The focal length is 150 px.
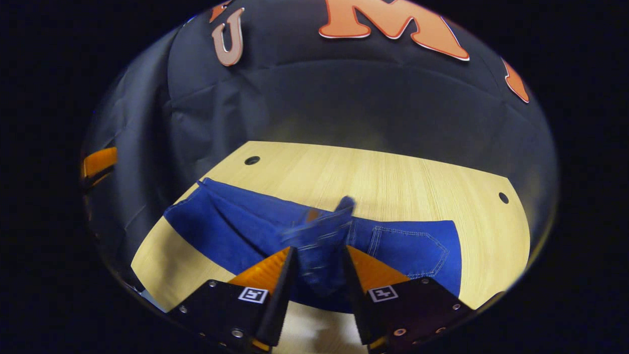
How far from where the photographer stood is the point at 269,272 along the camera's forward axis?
0.279 ft

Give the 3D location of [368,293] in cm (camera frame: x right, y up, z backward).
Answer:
(3.0, -7.2, -5.4)

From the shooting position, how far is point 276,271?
0.089 m

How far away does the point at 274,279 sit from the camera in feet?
0.249

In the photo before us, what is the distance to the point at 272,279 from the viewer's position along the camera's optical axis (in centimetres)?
7.6

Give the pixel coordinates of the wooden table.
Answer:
[394,182]

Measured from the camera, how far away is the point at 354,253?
0.116m

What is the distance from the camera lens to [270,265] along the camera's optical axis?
0.098 meters

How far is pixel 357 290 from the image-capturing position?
0.062 metres

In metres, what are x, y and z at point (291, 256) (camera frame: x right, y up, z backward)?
(-0.021, -0.081, -0.117)

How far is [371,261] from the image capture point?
9.7 centimetres

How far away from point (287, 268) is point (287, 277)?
0.012 meters

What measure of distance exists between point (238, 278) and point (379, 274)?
0.100m
